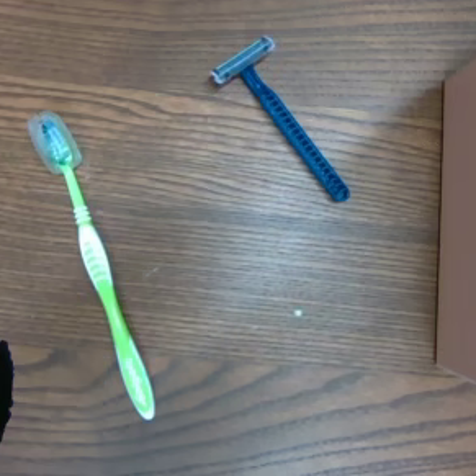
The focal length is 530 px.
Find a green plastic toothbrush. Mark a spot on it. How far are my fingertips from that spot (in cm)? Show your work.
Where the fingertips would meet: pixel (256, 371), depth ≈ 9.5 cm
Green plastic toothbrush: pixel (51, 138), depth ≈ 30.4 cm
Forward = object depth − fingertip depth = 30.4 − 9.5 = 20.9 cm
Right of the fingertips ≈ -12.0 cm
Down from the fingertips ≈ -5.9 cm
Straight-line distance = √(forward² + right² + down²) = √(20.9² + (-12.0)² + (-5.9)²) = 24.8 cm
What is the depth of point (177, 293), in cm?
31.9
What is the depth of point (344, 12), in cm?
35.7
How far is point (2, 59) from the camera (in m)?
0.330
